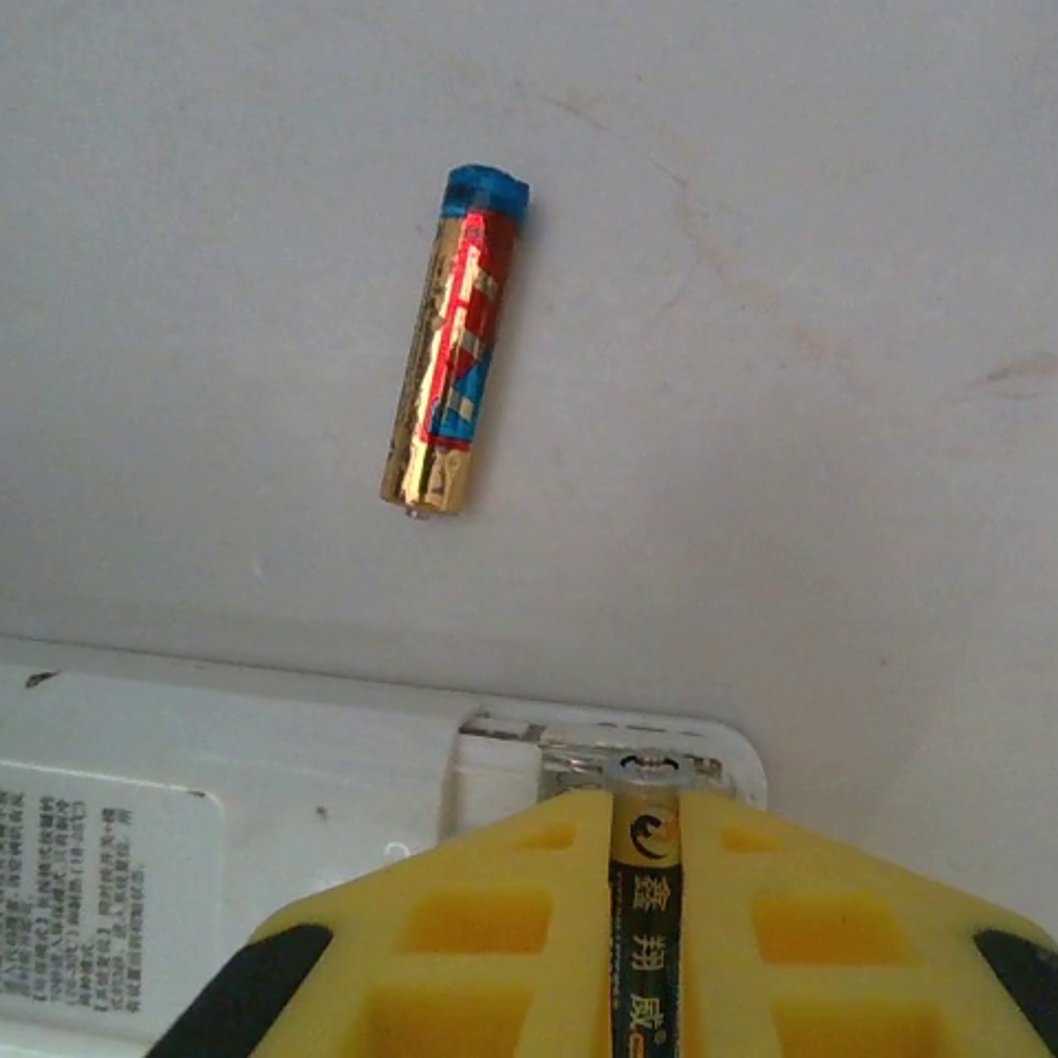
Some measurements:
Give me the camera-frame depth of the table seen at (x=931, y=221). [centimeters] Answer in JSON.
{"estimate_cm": 10.6}
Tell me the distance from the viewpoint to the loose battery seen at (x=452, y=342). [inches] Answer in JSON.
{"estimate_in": 4.1}
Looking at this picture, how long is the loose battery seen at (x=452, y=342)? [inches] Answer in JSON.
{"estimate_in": 1.7}
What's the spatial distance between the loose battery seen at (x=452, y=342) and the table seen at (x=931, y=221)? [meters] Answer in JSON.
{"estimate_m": 0.060}
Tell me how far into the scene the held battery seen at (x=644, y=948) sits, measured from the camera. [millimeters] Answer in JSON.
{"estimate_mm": 88}
